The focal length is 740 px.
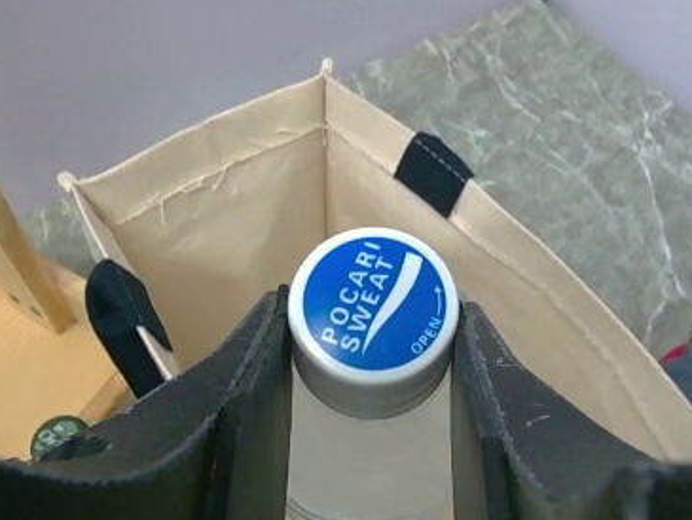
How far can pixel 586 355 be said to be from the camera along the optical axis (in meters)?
0.33

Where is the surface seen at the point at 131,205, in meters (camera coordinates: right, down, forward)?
(-0.103, -0.027, 0.368)

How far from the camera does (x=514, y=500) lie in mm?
33

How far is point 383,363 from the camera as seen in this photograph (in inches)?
4.21

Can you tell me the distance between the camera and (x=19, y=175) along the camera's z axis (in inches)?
24.94

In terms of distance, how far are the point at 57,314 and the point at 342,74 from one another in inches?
14.53

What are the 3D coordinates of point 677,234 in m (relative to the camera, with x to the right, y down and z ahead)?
(0.302, -0.023, 0.651)

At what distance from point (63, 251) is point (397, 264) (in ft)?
1.83

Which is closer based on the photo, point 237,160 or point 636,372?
point 636,372

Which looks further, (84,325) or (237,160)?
(84,325)

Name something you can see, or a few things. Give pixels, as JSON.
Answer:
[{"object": "beverage", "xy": [370, 422]}]

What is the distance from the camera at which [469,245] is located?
36.1cm

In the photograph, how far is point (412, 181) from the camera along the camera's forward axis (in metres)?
0.37

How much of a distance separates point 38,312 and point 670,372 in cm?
45.8

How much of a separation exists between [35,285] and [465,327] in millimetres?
467

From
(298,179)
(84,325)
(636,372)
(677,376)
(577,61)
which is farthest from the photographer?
(577,61)

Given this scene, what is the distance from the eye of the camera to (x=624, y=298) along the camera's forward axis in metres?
0.61

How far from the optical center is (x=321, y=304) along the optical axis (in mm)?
128
